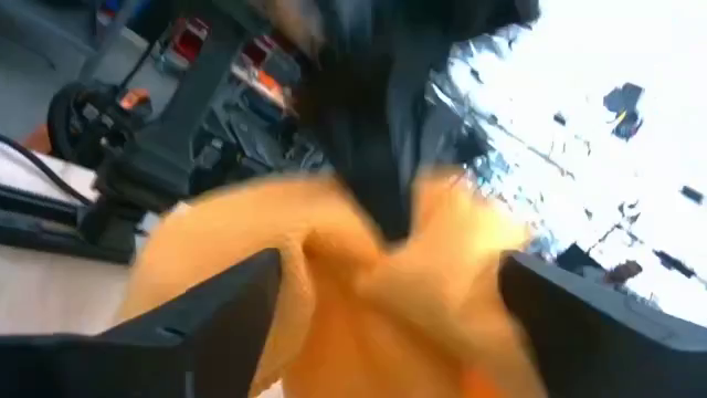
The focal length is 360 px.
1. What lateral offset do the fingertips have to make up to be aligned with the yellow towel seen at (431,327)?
Right: 0.012 meters
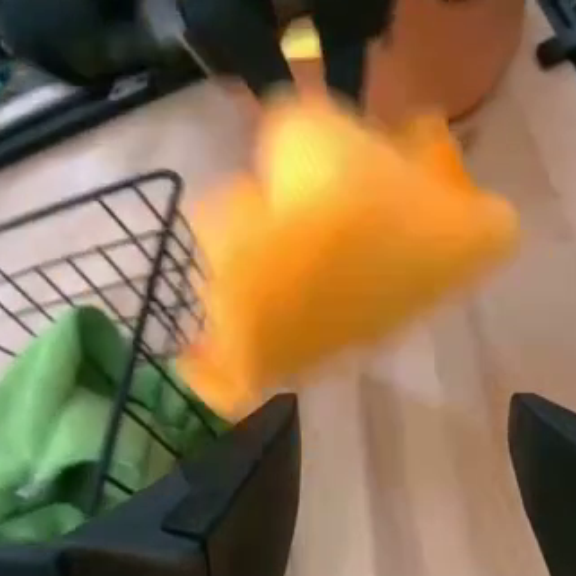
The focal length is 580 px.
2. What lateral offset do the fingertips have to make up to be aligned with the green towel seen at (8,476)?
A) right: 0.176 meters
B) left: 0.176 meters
B)
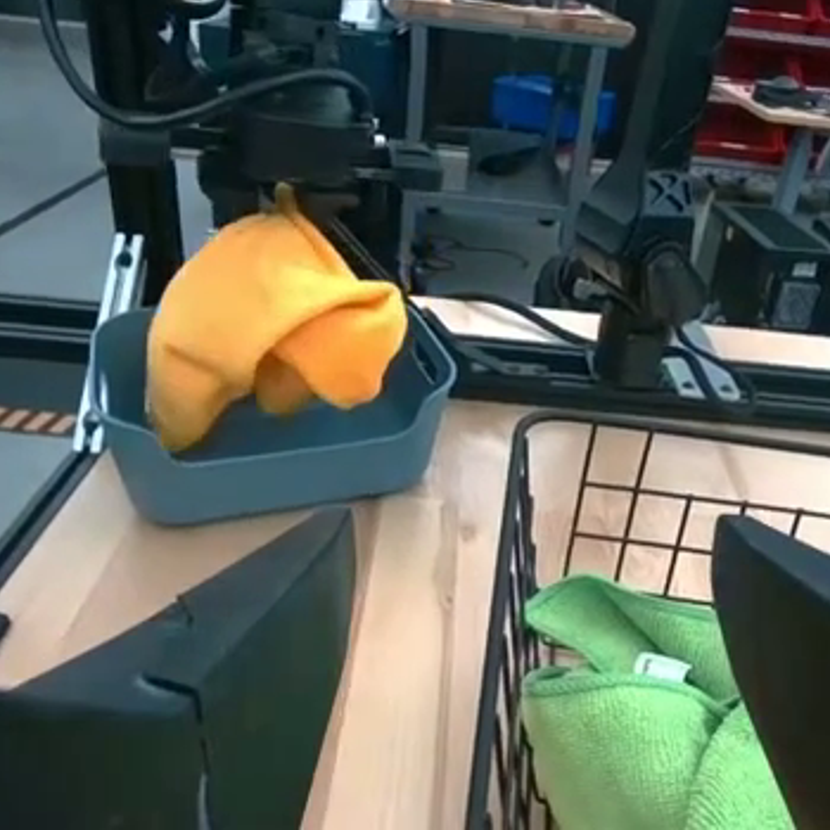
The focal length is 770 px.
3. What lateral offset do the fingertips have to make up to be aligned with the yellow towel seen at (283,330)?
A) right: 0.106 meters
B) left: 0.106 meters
B)
